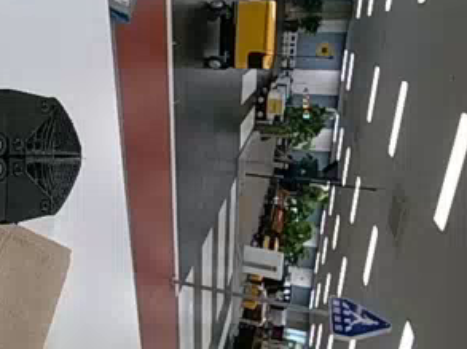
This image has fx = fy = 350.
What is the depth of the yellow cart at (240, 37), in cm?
374.2
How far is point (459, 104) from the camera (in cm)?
364.2
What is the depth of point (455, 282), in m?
3.385
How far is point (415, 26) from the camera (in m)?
5.363
